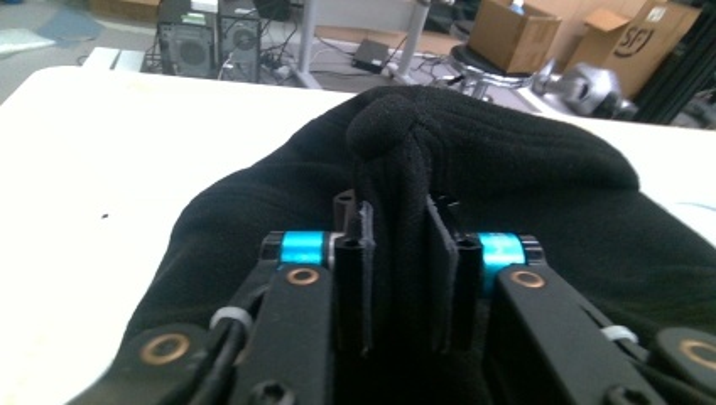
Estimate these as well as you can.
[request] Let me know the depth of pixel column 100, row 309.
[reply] about 16.5 cm
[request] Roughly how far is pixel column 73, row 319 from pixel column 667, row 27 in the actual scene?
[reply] about 335.1 cm
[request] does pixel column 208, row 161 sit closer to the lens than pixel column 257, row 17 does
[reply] yes
